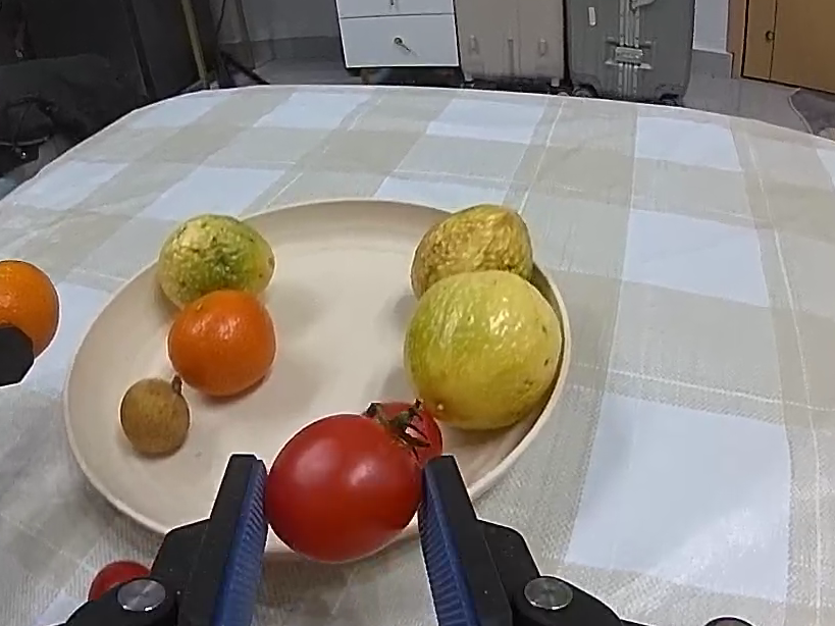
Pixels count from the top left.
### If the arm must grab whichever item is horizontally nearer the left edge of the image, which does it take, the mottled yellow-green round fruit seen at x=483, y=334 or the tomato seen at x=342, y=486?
The tomato

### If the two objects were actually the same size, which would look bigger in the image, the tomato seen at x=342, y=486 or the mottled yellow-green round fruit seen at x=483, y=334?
The tomato

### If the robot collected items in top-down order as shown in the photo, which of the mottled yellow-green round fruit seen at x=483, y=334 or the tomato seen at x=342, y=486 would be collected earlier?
The mottled yellow-green round fruit

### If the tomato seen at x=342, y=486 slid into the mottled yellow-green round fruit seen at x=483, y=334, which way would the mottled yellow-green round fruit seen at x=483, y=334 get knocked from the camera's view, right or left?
Right

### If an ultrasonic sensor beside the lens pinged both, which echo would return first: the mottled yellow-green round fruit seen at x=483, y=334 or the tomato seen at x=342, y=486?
The tomato

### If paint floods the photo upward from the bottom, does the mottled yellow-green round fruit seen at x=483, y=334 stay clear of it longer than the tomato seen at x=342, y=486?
Yes

